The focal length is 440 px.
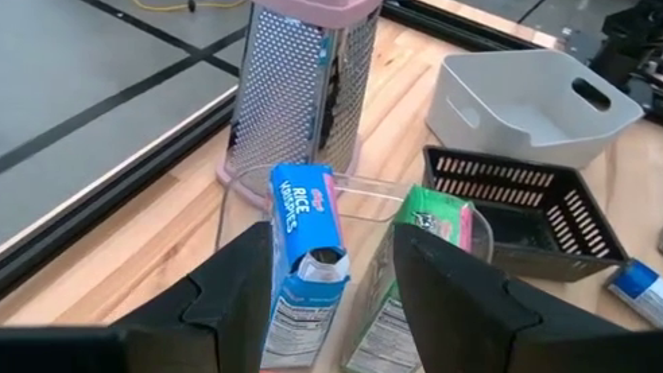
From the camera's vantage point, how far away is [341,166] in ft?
1.421

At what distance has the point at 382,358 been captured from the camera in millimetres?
275

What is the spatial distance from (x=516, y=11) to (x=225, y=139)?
3.190 m

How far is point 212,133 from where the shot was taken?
17.57 inches

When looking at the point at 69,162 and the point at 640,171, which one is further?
the point at 69,162

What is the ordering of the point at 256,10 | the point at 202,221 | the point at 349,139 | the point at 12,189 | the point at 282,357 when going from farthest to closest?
1. the point at 12,189
2. the point at 349,139
3. the point at 202,221
4. the point at 256,10
5. the point at 282,357

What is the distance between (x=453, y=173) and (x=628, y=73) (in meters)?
0.385

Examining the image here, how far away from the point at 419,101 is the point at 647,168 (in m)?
0.288

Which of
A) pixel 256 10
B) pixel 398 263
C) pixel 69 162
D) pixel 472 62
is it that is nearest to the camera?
pixel 398 263

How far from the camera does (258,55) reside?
1.044ft

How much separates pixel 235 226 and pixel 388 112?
26.0cm

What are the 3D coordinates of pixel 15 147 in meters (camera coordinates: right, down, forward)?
(-1.133, -0.139, 1.461)

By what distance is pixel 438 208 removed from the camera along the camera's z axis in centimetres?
25.2

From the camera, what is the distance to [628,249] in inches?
18.02

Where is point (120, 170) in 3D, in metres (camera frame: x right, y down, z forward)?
(-0.186, -0.014, 0.369)

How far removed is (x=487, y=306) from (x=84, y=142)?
176.2 cm

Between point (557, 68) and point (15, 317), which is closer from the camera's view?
point (15, 317)

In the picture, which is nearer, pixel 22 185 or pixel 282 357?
pixel 282 357

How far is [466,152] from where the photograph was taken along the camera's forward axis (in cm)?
42.4

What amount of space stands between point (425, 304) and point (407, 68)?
577 millimetres

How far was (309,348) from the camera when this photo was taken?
27.0 cm

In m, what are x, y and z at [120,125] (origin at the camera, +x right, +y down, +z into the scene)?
(-0.827, -0.237, 1.636)

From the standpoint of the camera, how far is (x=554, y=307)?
0.066 metres
